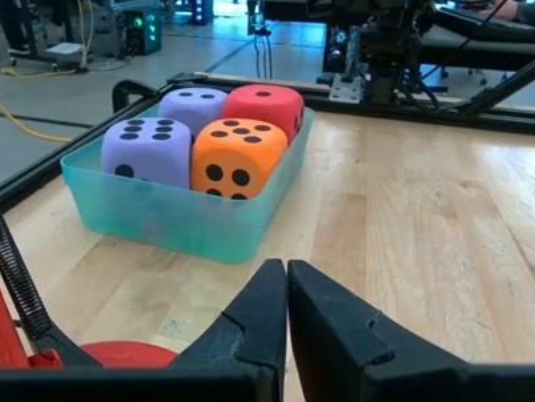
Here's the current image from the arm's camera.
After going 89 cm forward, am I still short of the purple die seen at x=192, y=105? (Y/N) N
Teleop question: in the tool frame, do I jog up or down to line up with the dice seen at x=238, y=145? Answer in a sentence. You'd move down.
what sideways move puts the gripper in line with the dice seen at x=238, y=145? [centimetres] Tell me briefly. 1.6 cm to the left or so.
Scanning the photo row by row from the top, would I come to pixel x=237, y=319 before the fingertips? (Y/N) N.
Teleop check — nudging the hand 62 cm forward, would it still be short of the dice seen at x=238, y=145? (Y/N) N
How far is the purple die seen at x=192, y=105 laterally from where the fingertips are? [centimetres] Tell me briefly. Best guess: 6.8 cm to the left.
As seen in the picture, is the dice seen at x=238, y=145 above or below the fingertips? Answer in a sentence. The dice seen at x=238, y=145 appears above the fingertips in the picture.
